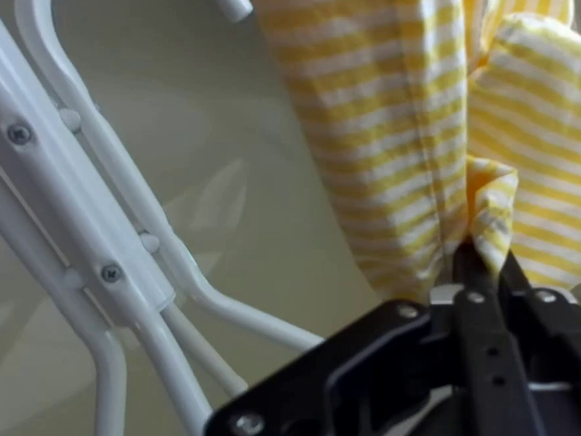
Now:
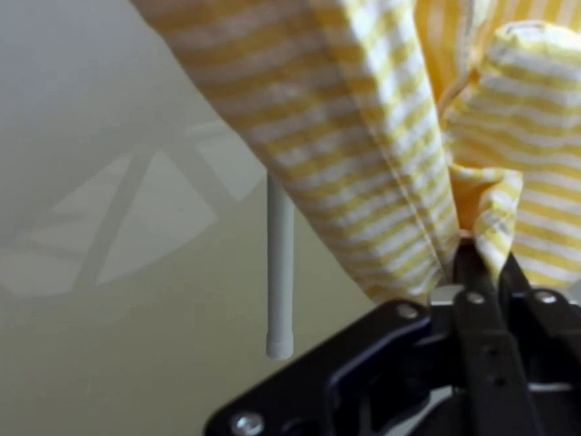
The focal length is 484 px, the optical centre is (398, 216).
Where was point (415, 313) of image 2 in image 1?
on the gripper
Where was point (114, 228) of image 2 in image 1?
out of view
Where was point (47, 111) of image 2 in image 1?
out of view
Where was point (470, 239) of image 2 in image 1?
moved
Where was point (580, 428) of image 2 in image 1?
on the gripper
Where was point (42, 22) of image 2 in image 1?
out of view
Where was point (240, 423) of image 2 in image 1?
on the gripper
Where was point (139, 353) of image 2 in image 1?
out of view
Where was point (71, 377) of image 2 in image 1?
out of view
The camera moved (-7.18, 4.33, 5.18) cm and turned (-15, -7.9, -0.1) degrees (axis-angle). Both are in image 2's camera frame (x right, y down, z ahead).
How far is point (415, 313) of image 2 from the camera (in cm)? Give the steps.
Match in image 1: it moves with the camera, so can't triangulate
Depth ≈ 11.7 cm
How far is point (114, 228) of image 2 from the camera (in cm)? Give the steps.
Match in image 1: out of view, so can't triangulate
Depth ≈ 137.4 cm
